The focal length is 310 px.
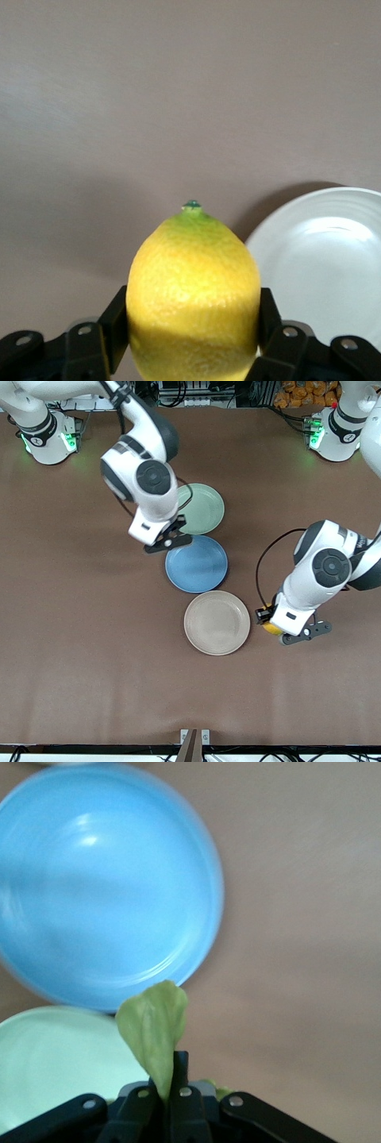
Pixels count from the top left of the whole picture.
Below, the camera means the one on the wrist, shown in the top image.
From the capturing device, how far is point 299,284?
0.904 ft

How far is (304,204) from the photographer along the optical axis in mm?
256

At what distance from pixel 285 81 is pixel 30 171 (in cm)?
23.0

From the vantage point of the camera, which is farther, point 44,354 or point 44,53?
point 44,53

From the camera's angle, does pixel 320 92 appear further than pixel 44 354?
Yes

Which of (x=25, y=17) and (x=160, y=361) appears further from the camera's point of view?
(x=25, y=17)

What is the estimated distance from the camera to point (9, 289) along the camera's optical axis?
0.278 meters

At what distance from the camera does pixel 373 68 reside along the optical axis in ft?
0.858

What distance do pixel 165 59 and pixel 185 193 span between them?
0.113 meters

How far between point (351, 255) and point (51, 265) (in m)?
0.270

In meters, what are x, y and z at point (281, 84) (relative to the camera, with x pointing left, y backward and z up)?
(-0.079, -0.262, 0.092)

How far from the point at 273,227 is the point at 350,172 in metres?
0.091

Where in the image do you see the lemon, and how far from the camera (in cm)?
(193, 298), 11.9 cm

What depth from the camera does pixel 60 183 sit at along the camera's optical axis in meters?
0.268

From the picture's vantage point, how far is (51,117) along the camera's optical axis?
261mm

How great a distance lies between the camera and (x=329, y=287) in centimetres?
27.7

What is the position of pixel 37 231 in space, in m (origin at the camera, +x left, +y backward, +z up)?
(0.131, -0.273, -0.036)

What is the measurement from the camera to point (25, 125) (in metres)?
0.262
